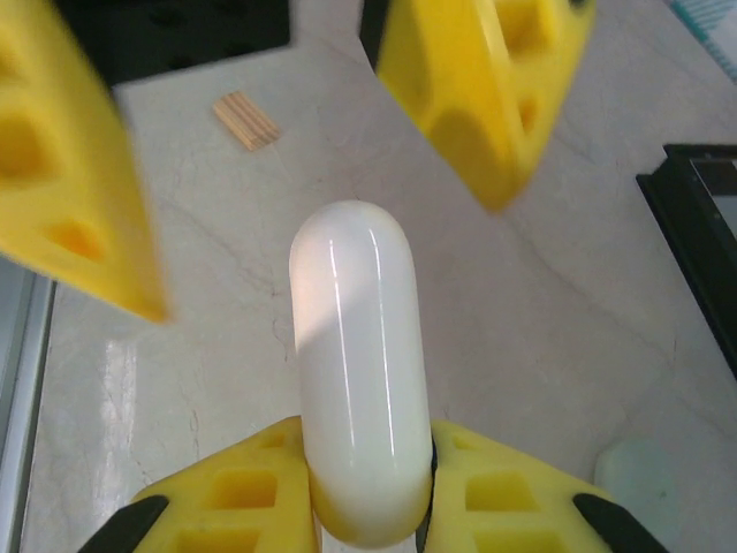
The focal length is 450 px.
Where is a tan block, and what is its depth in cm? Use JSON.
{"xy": [245, 120], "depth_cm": 40.0}
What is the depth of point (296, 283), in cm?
7.2
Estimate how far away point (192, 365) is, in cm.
30.0
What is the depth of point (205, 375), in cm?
29.8
